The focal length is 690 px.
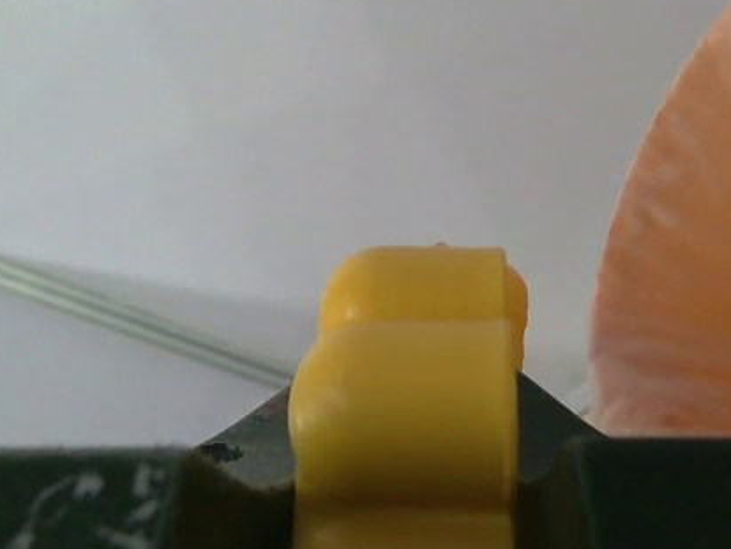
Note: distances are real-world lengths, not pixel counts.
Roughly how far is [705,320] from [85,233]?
75.5 centimetres

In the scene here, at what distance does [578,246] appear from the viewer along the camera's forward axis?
24.86 inches

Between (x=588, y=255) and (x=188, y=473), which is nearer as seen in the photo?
(x=188, y=473)

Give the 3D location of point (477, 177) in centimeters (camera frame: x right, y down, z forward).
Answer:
(9.8, -8.4, 59.2)

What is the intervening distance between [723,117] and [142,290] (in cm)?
81.6

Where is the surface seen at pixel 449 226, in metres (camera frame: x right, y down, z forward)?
(0.082, -0.046, 0.664)

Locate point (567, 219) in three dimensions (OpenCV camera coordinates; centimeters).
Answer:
(18.1, -4.9, 60.4)

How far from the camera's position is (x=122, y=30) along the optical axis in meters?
0.572

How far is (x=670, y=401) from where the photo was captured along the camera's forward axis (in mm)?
314

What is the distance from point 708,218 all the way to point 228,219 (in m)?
0.541

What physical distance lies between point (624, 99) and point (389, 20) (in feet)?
0.582

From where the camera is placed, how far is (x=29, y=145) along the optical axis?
749 millimetres

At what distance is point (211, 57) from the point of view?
56.8 cm

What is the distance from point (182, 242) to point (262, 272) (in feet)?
0.321

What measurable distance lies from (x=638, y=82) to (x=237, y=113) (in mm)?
342

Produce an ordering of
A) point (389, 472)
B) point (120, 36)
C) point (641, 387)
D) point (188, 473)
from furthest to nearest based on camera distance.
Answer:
point (120, 36), point (641, 387), point (389, 472), point (188, 473)

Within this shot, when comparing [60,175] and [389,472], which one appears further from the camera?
[60,175]

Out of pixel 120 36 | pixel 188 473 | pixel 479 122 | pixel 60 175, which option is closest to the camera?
pixel 188 473

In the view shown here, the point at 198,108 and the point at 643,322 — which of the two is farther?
the point at 198,108

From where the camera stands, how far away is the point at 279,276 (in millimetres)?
844

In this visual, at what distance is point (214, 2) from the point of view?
51.8cm

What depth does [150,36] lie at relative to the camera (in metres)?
0.566

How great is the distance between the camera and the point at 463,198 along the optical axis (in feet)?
2.046
